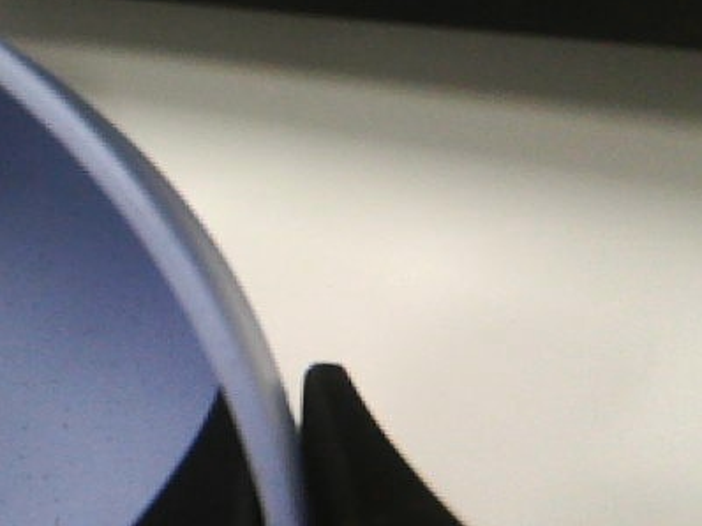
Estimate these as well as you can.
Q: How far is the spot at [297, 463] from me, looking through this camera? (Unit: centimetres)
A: 9.3 cm
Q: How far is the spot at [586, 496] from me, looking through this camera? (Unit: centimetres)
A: 31.3 cm
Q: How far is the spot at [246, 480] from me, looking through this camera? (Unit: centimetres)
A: 8.6 cm
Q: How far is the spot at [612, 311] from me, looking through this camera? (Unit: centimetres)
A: 29.0 cm
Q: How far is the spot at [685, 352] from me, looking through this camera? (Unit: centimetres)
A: 28.6 cm
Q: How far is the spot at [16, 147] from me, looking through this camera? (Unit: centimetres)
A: 13.1 cm
